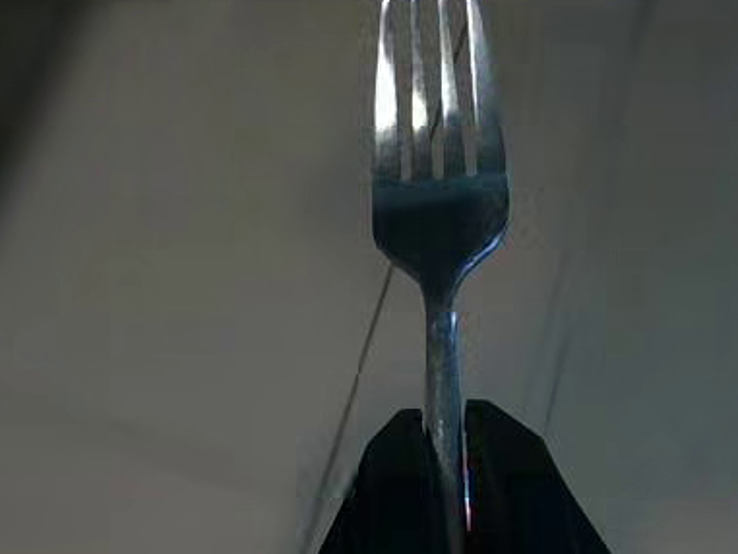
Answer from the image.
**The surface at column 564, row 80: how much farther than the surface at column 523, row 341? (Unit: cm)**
14.0

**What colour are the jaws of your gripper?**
Black

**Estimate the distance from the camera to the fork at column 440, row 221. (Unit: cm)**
12.8

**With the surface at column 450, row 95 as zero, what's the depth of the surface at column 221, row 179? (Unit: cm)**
72.6

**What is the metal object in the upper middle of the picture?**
A fork

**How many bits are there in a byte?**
Eight

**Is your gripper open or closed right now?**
Closed, gripping something

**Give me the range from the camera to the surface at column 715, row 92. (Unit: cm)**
82.6

